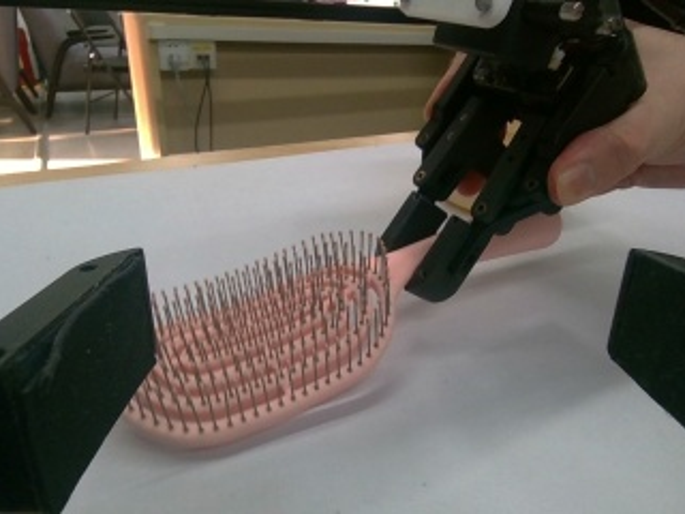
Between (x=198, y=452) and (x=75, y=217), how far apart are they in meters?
0.23

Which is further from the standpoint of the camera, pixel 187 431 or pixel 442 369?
pixel 442 369

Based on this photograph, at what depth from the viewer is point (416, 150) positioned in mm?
510

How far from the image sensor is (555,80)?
7.38 inches

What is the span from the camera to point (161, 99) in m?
1.46

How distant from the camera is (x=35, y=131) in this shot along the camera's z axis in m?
2.72

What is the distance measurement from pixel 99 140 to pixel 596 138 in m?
3.02

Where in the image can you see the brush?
[275, 330]

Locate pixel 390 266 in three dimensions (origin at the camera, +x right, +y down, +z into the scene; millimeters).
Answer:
(23, 5, 220)

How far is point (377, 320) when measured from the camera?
0.20 m

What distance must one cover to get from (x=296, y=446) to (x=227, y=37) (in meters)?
1.53

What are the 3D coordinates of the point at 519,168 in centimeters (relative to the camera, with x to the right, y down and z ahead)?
(7.2, -3.6, 19.0)

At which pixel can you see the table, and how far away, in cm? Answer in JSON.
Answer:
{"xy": [521, 427], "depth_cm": 18.7}

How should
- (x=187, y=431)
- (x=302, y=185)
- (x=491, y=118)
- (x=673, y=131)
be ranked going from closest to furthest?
1. (x=187, y=431)
2. (x=673, y=131)
3. (x=491, y=118)
4. (x=302, y=185)

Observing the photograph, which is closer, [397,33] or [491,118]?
[491,118]

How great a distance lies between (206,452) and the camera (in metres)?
0.17

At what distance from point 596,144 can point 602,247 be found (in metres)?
0.19

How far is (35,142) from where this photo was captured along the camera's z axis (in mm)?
2595

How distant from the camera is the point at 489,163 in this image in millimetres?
236
